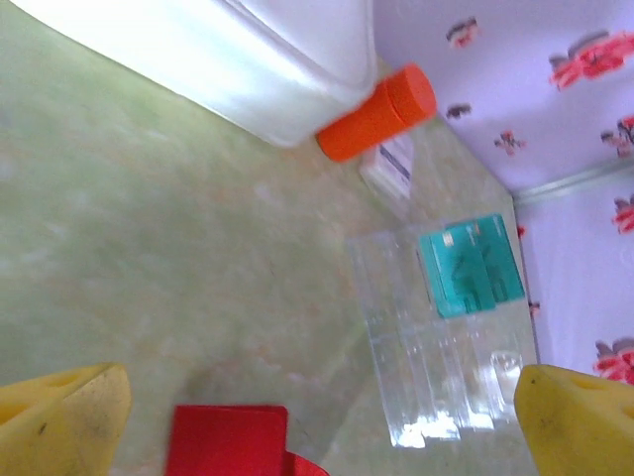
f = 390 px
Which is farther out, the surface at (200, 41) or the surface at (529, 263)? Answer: the surface at (529, 263)
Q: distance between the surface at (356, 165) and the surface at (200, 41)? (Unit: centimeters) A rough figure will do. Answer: 23 cm
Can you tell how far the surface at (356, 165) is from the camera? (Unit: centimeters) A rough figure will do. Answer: 43 cm
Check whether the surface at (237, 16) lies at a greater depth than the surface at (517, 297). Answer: no
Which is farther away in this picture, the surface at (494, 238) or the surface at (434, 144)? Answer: the surface at (434, 144)
